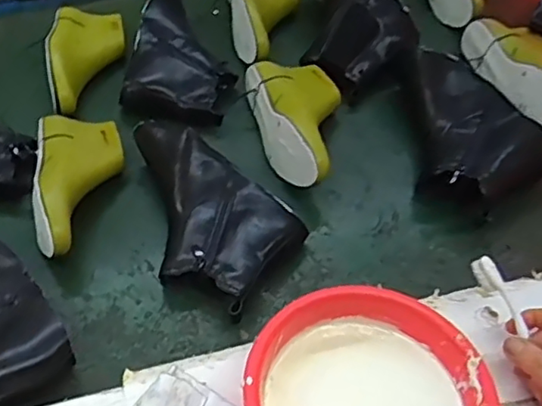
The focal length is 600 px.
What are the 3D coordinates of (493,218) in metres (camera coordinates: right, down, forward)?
(0.252, 0.020, 0.728)

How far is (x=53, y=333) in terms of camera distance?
1.771 feet

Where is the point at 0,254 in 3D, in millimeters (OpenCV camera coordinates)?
(-287, 54, 604)

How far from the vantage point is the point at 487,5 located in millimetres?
951

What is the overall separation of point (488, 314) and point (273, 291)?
0.703 ft

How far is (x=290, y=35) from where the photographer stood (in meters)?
1.08

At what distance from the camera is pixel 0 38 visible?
1020 mm

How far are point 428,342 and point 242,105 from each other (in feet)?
1.47

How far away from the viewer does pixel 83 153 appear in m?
0.72

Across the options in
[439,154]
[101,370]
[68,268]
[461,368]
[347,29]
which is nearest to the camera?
[461,368]

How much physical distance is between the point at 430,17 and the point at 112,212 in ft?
2.05

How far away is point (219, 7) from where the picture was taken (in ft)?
3.34

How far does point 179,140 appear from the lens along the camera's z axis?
2.378ft

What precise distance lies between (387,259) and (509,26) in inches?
18.00

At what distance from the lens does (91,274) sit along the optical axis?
664mm

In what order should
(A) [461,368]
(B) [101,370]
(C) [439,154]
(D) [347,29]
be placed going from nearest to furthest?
(A) [461,368] < (B) [101,370] < (C) [439,154] < (D) [347,29]

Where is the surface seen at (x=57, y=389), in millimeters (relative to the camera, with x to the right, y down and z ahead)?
(-202, 177, 539)

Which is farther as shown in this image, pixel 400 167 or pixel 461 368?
pixel 400 167

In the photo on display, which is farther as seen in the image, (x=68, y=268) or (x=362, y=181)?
(x=362, y=181)

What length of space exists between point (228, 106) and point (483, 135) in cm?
32.5

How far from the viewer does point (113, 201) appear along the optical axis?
2.463ft

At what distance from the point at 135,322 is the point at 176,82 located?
0.36 m

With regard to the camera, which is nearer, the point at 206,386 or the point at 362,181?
the point at 206,386
